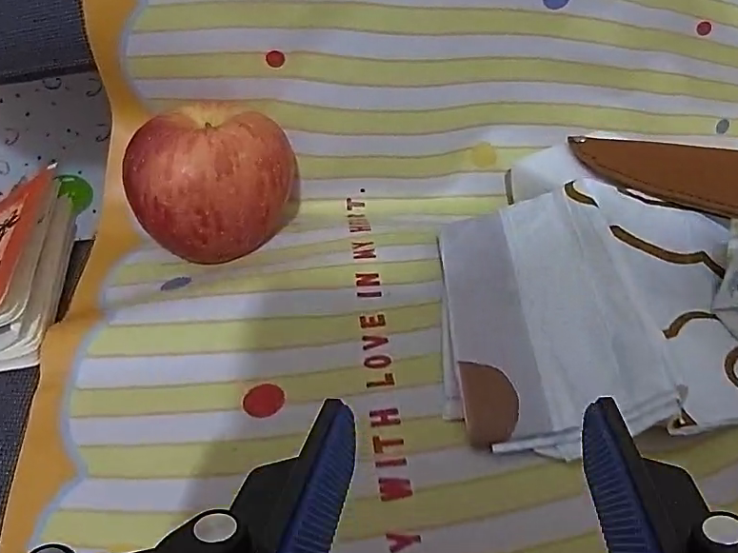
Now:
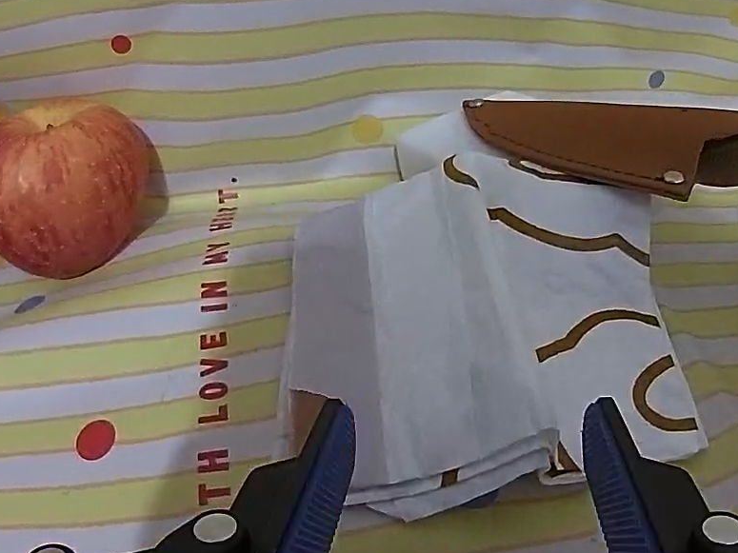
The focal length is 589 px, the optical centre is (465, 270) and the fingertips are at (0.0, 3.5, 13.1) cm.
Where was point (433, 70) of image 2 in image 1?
[541, 108]
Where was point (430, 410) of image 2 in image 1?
[582, 374]
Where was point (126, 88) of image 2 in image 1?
[273, 99]
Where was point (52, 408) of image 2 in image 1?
[215, 373]
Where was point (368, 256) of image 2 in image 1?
[510, 256]
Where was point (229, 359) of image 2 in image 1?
[390, 336]
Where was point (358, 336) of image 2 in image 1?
[511, 319]
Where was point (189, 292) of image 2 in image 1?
[344, 280]
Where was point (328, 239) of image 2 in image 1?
[472, 242]
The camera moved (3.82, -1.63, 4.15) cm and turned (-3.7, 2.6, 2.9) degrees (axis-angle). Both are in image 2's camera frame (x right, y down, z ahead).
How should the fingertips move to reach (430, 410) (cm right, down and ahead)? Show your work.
Match in image 1: (582, 374)
Lens distortion: small
With the camera's turn undone = (582, 374) rotated by (3.7, -2.6, -2.9) degrees = (558, 329)
Disparity in x = 558 - 430 = 128 px
Pixels from centre = 558 - 465 = 93 px
Depth = (focal length * move right - pixels from centre * move ahead) / disparity = (589 * 3.82 - 93 * 4.15) / 128 = (2249.98 - 385.95) / 128 = 1864.03 / 128 = 14.6 cm
Right of the camera = (x - centre x) * depth / focal length = (430 - 465) * 14.6 / 589 = -0.9 cm
Down from the camera = (y - centre y) * depth / focal length = (410 - 270) * 14.6 / 589 = 3.5 cm
Offset = (right, down, depth) - fingertips = (-0.9, 3.5, 14.6) - (0.0, 3.5, 13.1) = (-0.9, 0.0, 1.5) cm
If I closed now, would that point be between the fingertips? maybe
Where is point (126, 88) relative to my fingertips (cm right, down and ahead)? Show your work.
Match in image 1: (273, 99)
Lens distortion: too large to triangulate
Depth ~ 21.7 cm
Right of the camera ~ -14.8 cm
Down from the camera ~ -7.9 cm
Offset = (right, down, depth) - fingertips = (-14.8, -7.9, 21.7) - (0.0, 3.5, 13.1) = (-14.8, -11.4, 8.6) cm
If I closed now, would that point be between the fingertips? no
